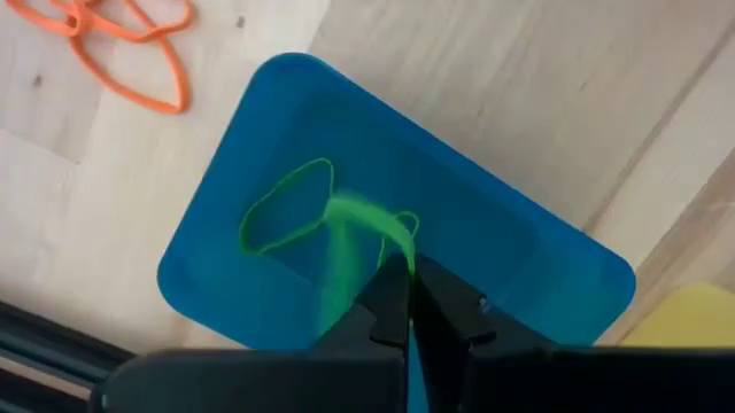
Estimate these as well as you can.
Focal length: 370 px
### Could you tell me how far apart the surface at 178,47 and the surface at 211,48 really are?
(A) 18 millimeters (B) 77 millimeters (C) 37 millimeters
(A) 18 millimeters

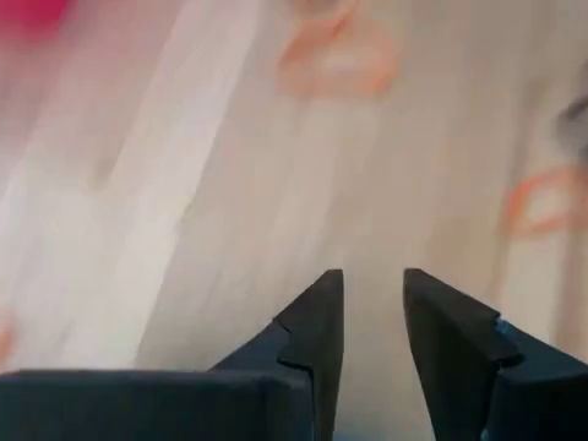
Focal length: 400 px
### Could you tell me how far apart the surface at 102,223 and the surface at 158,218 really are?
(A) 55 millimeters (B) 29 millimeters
(B) 29 millimeters

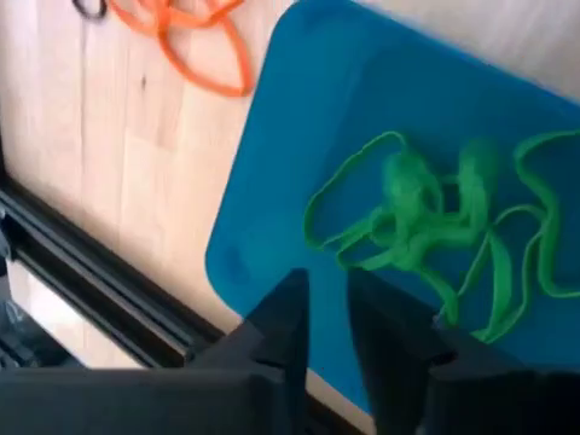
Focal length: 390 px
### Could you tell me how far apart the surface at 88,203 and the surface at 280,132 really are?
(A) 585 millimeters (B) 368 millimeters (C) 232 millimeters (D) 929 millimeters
(C) 232 millimeters

